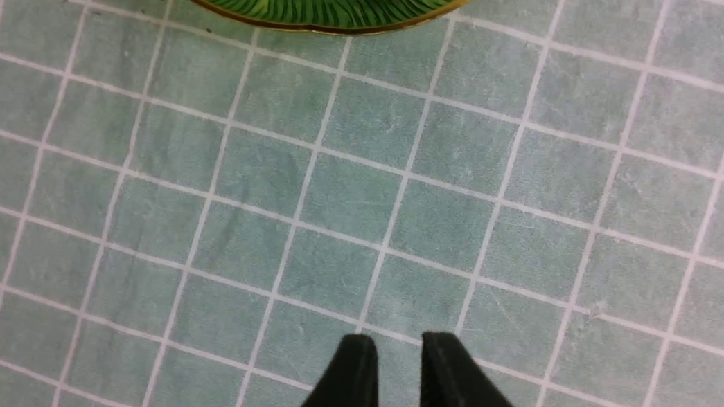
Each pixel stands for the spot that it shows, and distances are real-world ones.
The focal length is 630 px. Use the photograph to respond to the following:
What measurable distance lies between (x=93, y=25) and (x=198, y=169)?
97 mm

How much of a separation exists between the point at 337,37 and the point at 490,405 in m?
0.269

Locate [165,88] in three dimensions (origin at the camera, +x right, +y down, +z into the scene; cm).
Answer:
(-10.4, -6.1, 33.7)

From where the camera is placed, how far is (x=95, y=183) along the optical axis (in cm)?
34.1

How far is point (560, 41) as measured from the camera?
0.315 m

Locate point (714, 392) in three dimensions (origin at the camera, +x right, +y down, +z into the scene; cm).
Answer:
(17.1, 9.2, 30.1)

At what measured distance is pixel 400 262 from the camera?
1.050 ft

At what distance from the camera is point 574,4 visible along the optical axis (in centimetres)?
31.4

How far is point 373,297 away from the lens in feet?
1.053

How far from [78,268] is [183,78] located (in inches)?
4.60

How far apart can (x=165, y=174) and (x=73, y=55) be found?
8.3 cm

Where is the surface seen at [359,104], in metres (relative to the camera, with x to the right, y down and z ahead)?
(-0.001, -0.051, 0.325)

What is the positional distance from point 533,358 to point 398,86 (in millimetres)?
154

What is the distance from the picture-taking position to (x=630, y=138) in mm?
308

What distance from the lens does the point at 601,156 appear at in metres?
0.310

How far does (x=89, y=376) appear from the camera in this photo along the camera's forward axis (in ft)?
1.112

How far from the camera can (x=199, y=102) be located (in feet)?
1.098

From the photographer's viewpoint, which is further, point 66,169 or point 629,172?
point 66,169

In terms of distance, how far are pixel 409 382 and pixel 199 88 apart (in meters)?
0.188

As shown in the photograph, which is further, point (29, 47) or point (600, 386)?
point (29, 47)
